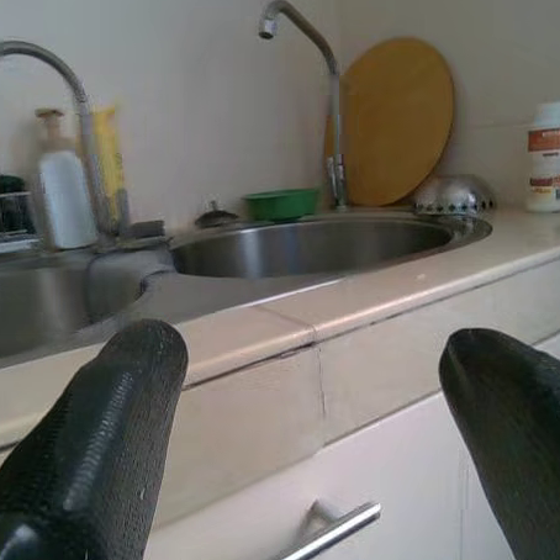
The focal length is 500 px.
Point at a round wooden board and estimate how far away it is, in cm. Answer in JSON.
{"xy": [394, 121], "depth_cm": 88.3}
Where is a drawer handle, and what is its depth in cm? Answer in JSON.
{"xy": [305, 547], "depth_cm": 31.8}
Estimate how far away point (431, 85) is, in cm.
83.2
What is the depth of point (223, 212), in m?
0.88
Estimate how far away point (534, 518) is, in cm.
7.1
